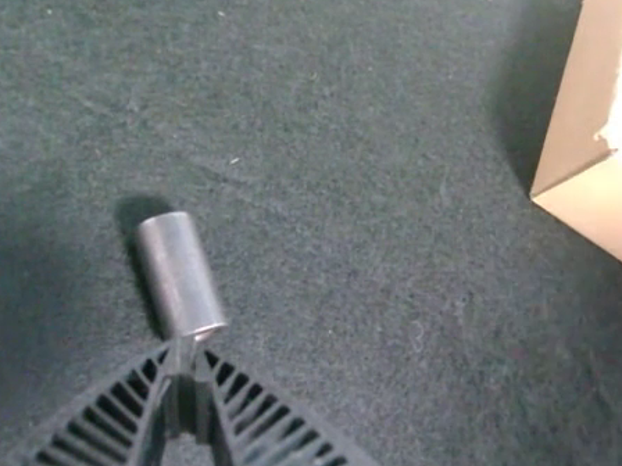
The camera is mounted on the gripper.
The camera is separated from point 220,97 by 19.8 cm.
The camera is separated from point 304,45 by 22.1 cm.
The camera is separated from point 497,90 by 25.4 cm.
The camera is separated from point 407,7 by 25.0 cm.
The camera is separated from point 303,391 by 17.3 cm.
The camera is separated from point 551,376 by 21.3 cm.
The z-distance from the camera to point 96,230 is 16.4 cm.
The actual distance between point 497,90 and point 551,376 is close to 11.0 cm.
